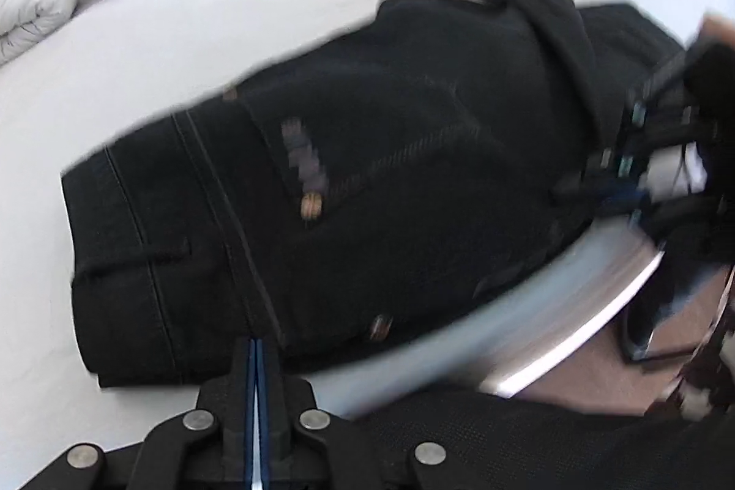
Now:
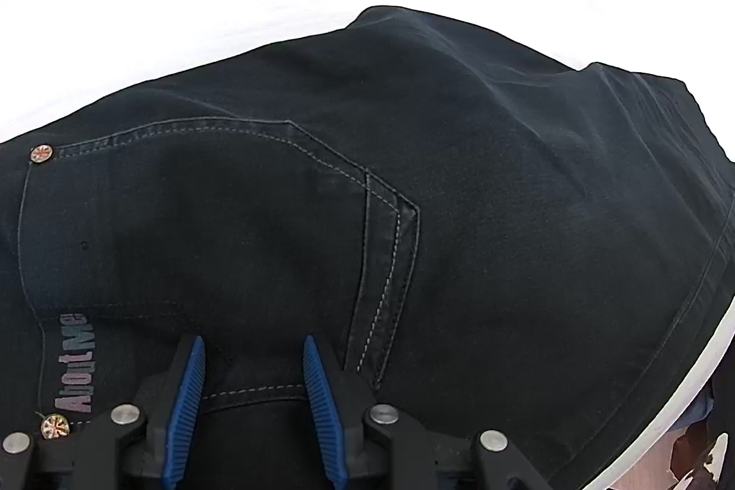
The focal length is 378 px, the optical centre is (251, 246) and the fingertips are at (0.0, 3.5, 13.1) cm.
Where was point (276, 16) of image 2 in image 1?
[319, 19]
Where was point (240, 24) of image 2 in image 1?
[291, 30]
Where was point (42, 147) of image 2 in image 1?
[230, 92]
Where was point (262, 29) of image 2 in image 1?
[311, 29]
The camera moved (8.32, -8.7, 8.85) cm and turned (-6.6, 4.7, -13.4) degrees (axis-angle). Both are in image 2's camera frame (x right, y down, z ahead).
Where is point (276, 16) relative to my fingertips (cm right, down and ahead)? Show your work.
In image 1: (319, 19)
Lens distortion: too large to triangulate
Depth by eye ~ 26.9 cm
Right of the camera ~ 2.1 cm
Down from the camera ~ -19.0 cm
From the fingertips = (right, down, depth) - fingertips = (2.1, -19.0, 26.9) - (0.0, 3.5, 13.1) = (2.1, -22.5, 13.8) cm
Between the fingers? no
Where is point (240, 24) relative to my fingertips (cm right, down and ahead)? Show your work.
In image 1: (291, 30)
Lens distortion: too large to triangulate
Depth by eye ~ 26.5 cm
Right of the camera ~ -0.8 cm
Down from the camera ~ -17.9 cm
From the fingertips = (right, down, depth) - fingertips = (-0.8, -17.9, 26.5) - (0.0, 3.5, 13.1) = (-0.8, -21.4, 13.4) cm
Between the fingers? no
